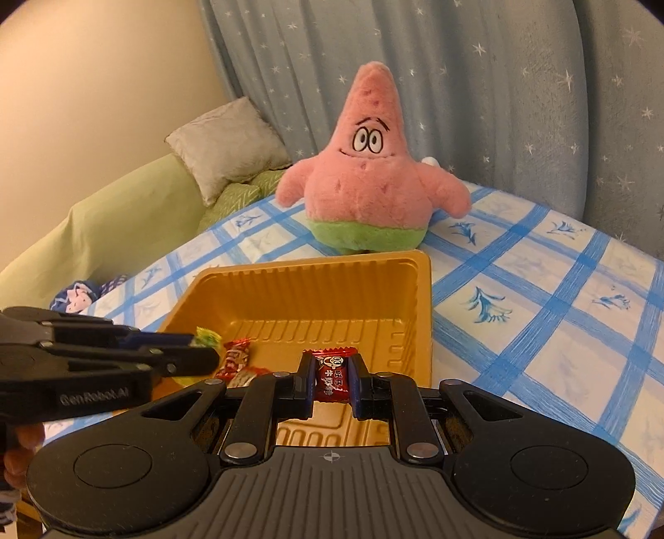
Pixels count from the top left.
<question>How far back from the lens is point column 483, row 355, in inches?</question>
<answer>That's 10.1 in.</answer>
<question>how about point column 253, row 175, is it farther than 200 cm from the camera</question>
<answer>no</answer>
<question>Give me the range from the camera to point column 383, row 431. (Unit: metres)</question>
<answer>About 0.228 m from the camera.</answer>
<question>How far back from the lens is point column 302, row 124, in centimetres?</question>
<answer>108.4 cm or so.</answer>
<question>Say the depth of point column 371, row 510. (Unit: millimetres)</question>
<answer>Somewhere near 41 mm.</answer>
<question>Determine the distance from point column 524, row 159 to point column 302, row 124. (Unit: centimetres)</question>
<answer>It comes to 90.1 cm.</answer>
